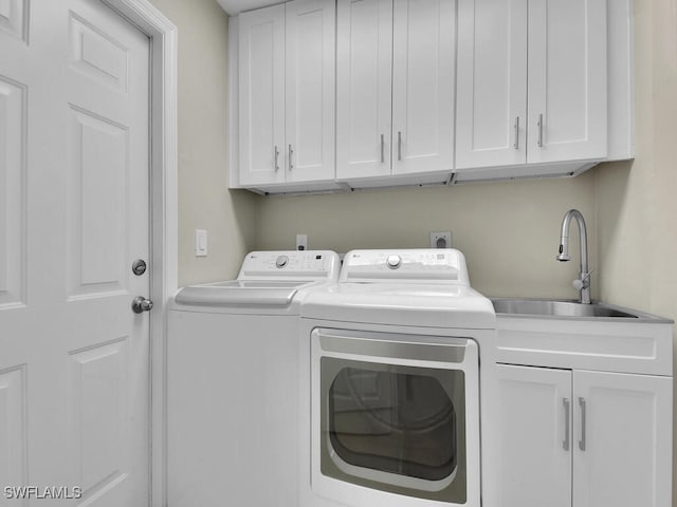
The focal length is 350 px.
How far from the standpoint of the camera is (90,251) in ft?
4.07

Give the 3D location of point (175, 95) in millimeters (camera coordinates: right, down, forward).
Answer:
(-731, -707, 1548)

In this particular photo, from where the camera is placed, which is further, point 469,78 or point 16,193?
point 469,78

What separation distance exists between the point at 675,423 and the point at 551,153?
3.71 ft

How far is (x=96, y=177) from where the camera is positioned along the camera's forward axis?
49.8 inches

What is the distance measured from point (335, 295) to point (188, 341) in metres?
0.66

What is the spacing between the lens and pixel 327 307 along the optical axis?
1.25 m

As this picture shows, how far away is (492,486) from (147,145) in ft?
5.98

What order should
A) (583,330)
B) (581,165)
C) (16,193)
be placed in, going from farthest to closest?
(581,165) → (583,330) → (16,193)

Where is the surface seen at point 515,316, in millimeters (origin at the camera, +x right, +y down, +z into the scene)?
(688, 244, 1344)

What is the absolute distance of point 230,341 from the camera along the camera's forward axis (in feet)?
4.45

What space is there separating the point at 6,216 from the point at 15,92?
0.37 meters

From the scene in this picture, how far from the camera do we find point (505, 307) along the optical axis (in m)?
1.80

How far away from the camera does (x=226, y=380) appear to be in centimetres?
136

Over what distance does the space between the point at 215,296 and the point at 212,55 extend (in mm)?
1316

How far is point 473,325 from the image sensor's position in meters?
1.08

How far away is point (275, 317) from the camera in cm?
131

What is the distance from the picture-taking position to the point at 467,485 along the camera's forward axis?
3.59 feet

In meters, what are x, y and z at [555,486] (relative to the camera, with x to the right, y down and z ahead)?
(0.80, 0.86, 1.27)

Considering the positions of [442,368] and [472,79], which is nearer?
[442,368]

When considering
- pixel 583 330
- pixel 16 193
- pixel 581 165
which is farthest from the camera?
pixel 581 165

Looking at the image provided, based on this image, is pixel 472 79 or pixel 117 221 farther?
pixel 472 79

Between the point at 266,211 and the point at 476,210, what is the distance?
1308 mm
